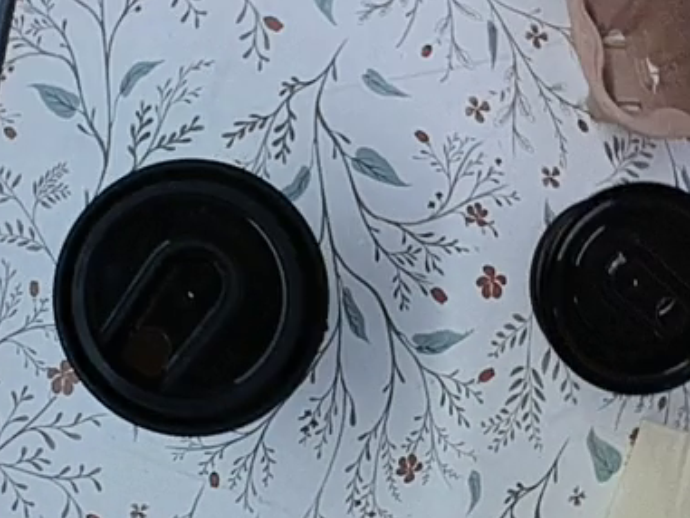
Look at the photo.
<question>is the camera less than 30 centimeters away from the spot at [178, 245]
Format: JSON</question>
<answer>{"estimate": true}</answer>
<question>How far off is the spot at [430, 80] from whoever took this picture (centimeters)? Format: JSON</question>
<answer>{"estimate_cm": 32.3}</answer>
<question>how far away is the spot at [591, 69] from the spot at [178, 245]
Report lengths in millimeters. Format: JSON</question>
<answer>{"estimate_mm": 223}</answer>
